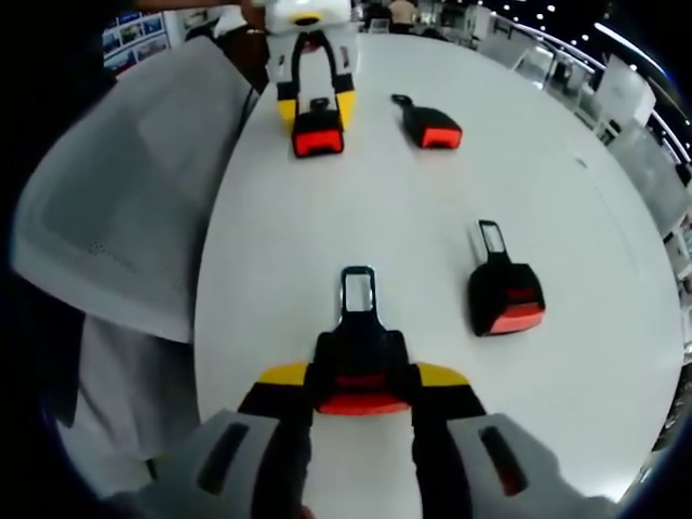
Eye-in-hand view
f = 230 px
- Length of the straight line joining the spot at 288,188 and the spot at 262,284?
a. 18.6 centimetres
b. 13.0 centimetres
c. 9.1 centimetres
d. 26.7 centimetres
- c.
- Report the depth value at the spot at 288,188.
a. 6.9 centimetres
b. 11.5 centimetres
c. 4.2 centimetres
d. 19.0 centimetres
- d.
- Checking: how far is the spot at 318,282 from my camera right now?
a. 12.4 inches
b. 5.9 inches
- b.
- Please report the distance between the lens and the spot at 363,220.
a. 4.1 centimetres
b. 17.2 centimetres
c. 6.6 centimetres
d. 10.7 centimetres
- b.
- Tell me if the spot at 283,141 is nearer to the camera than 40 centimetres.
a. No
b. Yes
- b.
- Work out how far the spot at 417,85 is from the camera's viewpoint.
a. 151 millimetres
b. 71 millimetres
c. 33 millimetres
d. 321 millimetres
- d.
